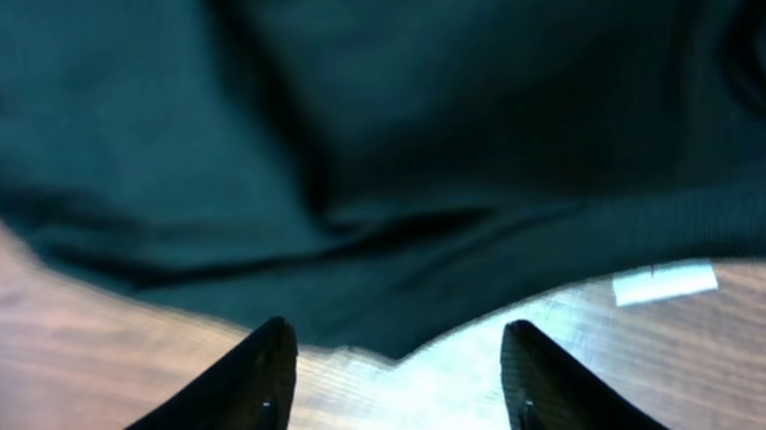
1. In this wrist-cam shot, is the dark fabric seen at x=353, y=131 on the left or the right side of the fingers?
left
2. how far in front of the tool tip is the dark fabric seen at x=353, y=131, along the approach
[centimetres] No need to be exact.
7
